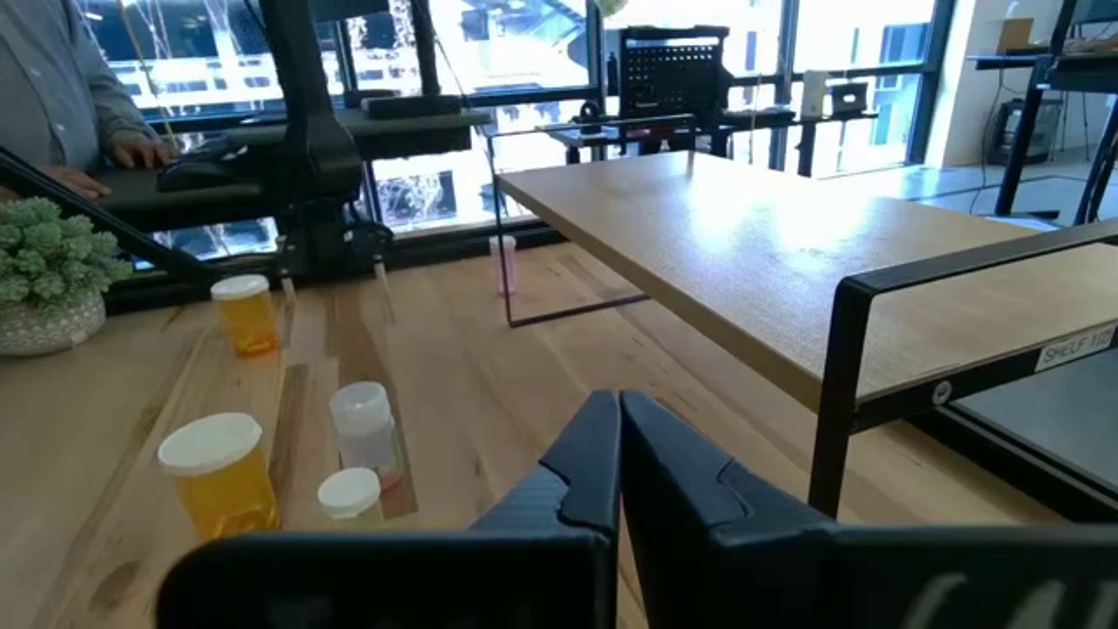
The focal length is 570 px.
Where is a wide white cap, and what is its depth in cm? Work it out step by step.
Position in the image: (358, 402)
Opposite edges: (332, 416), (388, 400)
Apparent span = sqrt((388 - 332)^2 + (416 - 400)^2) = 58 px
Real span ≈ 3.2 cm
Depth = focal length * real span / apparent span = 570 * 3.2 / 58 = 31.4 cm
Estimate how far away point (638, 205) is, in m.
0.367
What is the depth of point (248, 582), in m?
0.035
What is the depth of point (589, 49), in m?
3.631
